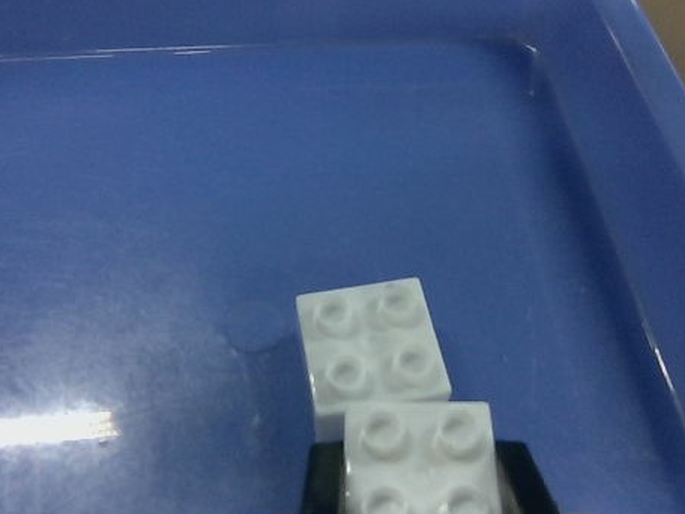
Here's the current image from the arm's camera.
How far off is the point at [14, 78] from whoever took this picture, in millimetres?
About 235 millimetres.
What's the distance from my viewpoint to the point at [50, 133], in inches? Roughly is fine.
About 9 inches.
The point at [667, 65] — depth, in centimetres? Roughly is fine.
I'd say 21 centimetres.
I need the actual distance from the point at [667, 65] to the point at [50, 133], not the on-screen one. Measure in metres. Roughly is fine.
Approximately 0.19 metres.
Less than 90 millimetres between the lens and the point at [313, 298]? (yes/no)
no
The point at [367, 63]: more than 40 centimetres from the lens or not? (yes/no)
no
